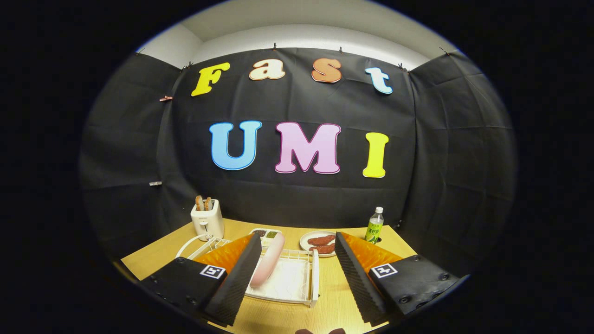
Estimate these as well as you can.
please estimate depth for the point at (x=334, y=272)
It's about 40.8 cm away.
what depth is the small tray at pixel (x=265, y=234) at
Approximately 65.6 cm.
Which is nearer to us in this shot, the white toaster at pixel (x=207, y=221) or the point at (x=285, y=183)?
Pretty sure it's the white toaster at pixel (x=207, y=221).
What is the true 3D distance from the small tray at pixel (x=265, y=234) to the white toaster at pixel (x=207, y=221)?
Straight line: 28.5 cm.
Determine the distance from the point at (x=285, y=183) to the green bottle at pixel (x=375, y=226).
It's about 51.3 cm.
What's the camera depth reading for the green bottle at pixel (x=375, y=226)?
Roughly 52.8 cm.
